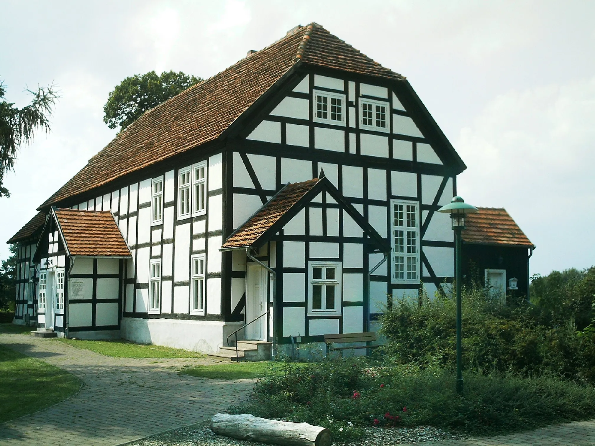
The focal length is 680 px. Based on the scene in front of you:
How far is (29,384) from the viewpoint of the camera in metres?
13.4

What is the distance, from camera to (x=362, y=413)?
9.83 m

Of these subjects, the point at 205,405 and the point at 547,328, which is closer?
the point at 205,405

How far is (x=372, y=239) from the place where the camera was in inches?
773

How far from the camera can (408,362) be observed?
14329mm

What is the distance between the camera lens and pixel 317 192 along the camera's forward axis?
1850 cm

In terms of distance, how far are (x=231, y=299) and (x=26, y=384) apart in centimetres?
688

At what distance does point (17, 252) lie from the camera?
40.2 meters

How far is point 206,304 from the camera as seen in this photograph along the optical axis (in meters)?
20.0

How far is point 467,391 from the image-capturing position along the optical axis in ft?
34.9

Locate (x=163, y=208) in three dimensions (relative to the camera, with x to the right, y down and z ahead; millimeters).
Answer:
(-4544, -491, 23201)

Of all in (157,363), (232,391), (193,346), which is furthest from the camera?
(193,346)

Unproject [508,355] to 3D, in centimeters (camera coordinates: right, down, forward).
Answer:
(382, 239, 1239)

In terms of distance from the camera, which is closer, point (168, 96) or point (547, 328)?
point (547, 328)

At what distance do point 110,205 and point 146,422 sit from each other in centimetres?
1886

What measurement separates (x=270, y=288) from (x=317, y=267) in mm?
1460

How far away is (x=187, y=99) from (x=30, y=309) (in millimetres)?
15743

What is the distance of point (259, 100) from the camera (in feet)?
64.7

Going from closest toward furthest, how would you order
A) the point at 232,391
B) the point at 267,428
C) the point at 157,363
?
the point at 267,428
the point at 232,391
the point at 157,363

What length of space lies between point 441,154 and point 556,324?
38.2 ft

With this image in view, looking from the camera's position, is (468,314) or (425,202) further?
(425,202)

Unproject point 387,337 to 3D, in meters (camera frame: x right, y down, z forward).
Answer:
(1.99, 2.54, 15.13)

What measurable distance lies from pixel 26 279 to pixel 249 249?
23.8 meters
